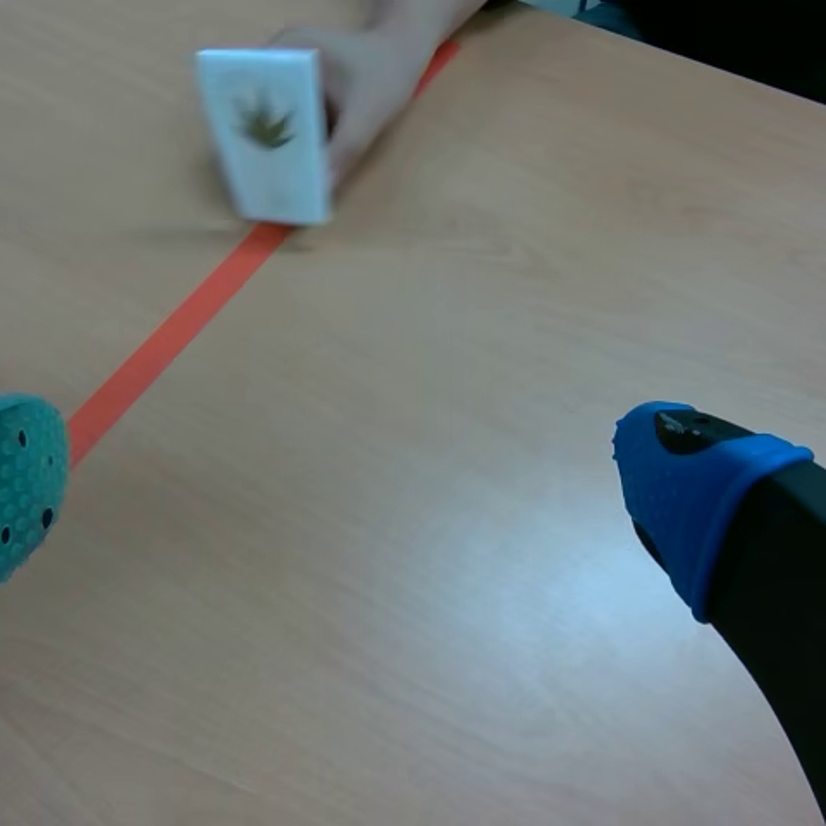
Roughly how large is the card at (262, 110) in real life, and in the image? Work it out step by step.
Real size ≈ 9.2 cm
Edges: (256, 49), (274, 220)
Size in pixels = √((274 - 256)² + (220 - 49)²) = 172 px
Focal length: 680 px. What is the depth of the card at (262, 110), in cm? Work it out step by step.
Distance from the camera = focal length × real size / size in pixels = 680 × 9.2 / 172 = 36.4 cm
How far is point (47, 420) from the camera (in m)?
0.11
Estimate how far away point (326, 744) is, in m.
0.27
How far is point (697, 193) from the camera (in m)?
0.45
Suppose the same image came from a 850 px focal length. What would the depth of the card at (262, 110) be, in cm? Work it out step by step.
Distance from the camera = focal length × real size / size in pixels = 850 × 9.2 / 172 = 45.5 cm
